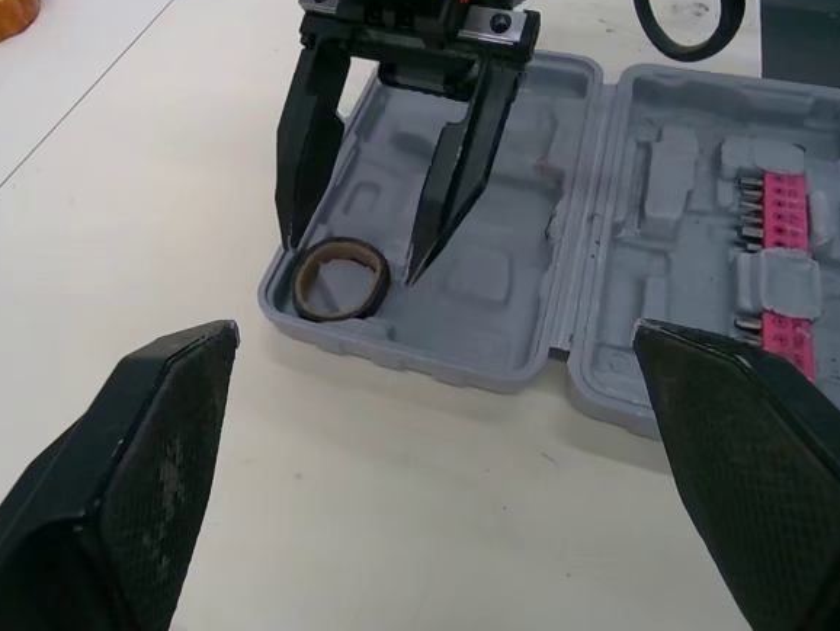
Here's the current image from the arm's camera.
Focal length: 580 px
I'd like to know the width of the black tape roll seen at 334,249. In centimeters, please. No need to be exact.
Approx. 4cm
